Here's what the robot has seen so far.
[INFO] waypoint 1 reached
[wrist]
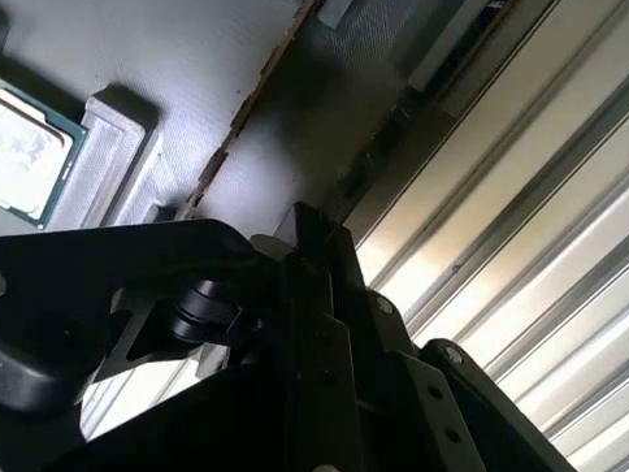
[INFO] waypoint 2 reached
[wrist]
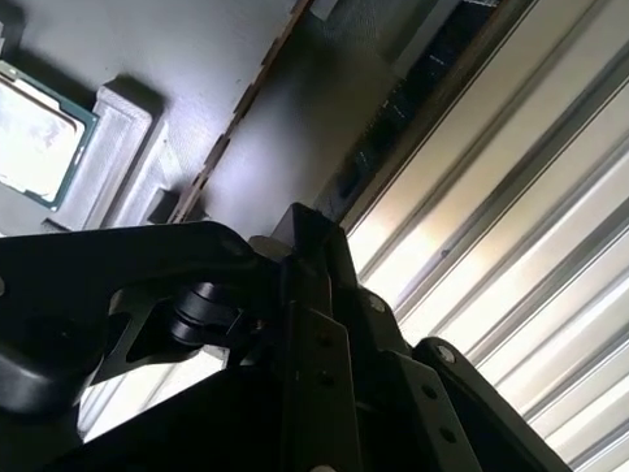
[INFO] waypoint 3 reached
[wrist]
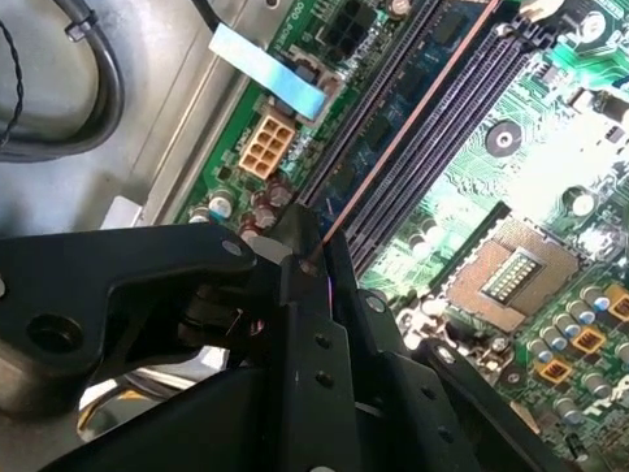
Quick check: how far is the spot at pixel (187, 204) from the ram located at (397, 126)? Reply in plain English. Straight-line distance, the spot at pixel (187, 204) to the ram located at (397, 126): 74mm.
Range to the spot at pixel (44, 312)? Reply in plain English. In camera coordinates, the spot at pixel (44, 312) has a depth of 68mm.
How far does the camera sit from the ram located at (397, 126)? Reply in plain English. The distance from the camera to the ram located at (397, 126) comes out to 162mm.
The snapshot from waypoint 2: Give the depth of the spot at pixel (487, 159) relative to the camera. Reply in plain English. Relative to the camera, the spot at pixel (487, 159) sits at a depth of 177mm.
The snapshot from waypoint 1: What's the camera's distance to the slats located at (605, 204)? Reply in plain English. From where the picture was taken, the slats located at (605, 204) are about 170mm away.
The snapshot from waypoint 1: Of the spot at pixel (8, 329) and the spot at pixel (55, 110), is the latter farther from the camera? yes
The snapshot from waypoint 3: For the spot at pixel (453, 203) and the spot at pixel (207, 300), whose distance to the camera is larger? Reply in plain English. Of the spot at pixel (453, 203) and the spot at pixel (207, 300), the camera is farther from the spot at pixel (453, 203).
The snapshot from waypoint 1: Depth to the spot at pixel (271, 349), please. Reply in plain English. Along the camera's viewing axis, the spot at pixel (271, 349) is 91mm out.
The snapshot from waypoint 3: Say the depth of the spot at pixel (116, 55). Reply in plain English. As far as I can tell, the spot at pixel (116, 55) is 163mm from the camera.
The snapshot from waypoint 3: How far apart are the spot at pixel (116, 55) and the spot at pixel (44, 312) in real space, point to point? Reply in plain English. The spot at pixel (116, 55) and the spot at pixel (44, 312) sit about 120mm from each other.
